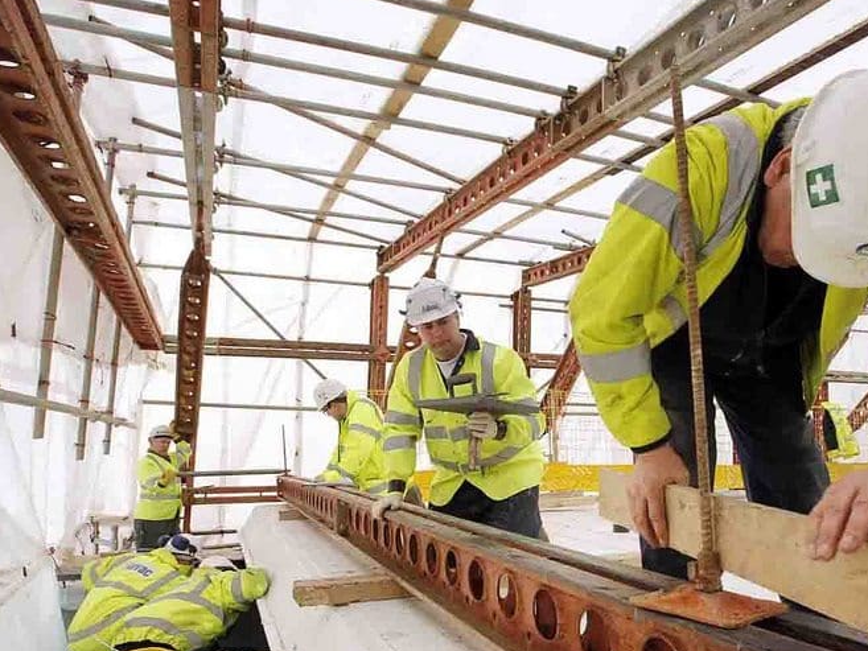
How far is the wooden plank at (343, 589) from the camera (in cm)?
219.3
